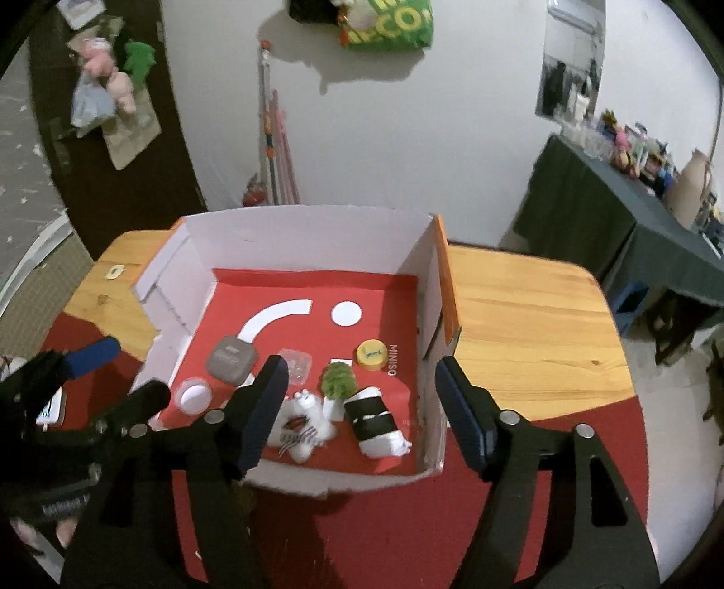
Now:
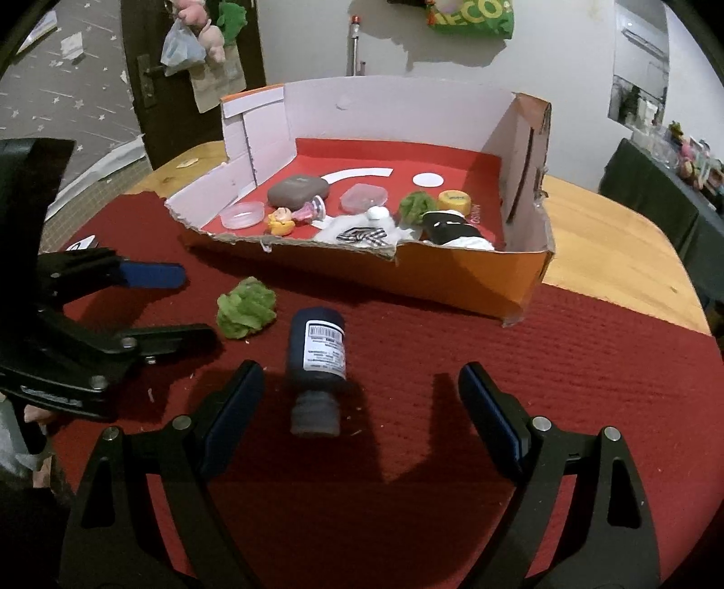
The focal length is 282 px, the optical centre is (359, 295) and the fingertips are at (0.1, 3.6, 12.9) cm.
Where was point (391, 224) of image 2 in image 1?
[318, 411]
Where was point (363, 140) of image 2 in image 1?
[277, 271]
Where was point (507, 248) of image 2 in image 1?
[420, 402]
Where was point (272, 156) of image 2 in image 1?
[195, 297]
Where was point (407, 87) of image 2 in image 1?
[313, 215]
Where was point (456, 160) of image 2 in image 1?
[372, 282]
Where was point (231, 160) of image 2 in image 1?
[161, 330]
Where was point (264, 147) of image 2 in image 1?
[185, 294]
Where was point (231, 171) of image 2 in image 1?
[164, 341]
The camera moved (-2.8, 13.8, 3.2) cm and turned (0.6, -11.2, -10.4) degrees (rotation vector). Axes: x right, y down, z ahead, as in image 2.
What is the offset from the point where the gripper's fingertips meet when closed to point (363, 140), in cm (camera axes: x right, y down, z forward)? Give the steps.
In image 1: (277, 271)
Lens distortion: too large to triangulate
Depth by eye ≈ 26.7 cm
Right of the camera ≈ 0.3 cm
Down from the camera ≈ -16.4 cm
Offset = (right, down, depth) - fingertips = (0.3, -16.4, 26.7) - (0.1, 3.6, 12.9) = (0.2, -20.0, 13.8) cm
Between the fingers? no
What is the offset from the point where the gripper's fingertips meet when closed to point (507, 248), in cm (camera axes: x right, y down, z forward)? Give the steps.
In image 1: (420, 402)
Lens distortion: too large to triangulate
Depth by eye ≈ 17.9 cm
Right of the camera ≈ 10.5 cm
Down from the camera ≈ -3.4 cm
Offset = (right, down, depth) - fingertips = (10.5, -3.4, 17.9) - (0.1, 3.6, 12.9) = (10.4, -7.0, 5.0) cm
Between the fingers? no
